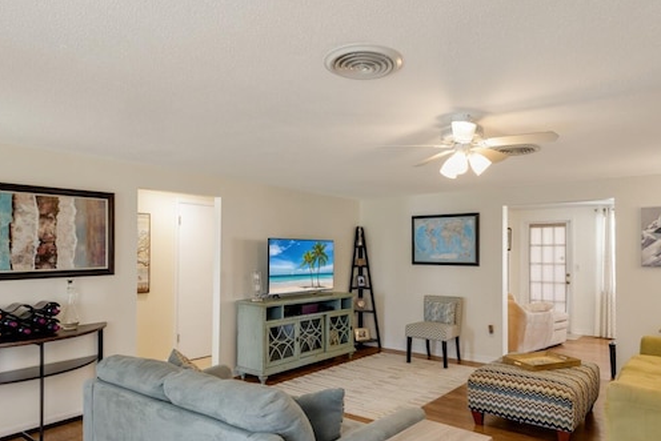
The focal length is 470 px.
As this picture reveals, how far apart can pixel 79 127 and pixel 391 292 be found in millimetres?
4729

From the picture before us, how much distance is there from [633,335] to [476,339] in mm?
1783

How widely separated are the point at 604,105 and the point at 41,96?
9.60 ft

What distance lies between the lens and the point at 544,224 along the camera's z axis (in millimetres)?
8061

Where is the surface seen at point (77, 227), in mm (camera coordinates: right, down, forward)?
(-2055, 58, 3941)

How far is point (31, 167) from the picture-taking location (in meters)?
3.73

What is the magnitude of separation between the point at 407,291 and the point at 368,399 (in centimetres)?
242

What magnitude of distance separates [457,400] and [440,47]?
3575mm

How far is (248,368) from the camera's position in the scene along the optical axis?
5.03 metres

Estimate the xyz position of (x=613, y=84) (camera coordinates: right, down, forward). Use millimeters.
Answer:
(1328, -636, 2160)

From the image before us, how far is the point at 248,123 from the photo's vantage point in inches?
115

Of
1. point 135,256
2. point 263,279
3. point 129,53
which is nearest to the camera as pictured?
point 129,53

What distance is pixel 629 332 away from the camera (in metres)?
4.71

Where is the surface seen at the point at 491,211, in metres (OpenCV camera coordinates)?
(2.04, -0.12, 5.85)

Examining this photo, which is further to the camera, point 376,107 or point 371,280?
point 371,280

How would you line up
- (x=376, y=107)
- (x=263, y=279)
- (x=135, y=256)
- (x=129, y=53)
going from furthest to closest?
(x=263, y=279) → (x=135, y=256) → (x=376, y=107) → (x=129, y=53)

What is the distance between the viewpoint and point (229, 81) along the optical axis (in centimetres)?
222

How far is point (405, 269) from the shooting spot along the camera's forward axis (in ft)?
21.8

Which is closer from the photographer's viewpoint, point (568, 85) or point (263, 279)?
point (568, 85)

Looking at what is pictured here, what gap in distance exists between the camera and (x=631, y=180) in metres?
4.79

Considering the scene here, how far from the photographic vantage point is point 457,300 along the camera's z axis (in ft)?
19.6

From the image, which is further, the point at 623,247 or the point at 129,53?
the point at 623,247

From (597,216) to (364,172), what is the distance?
4977mm
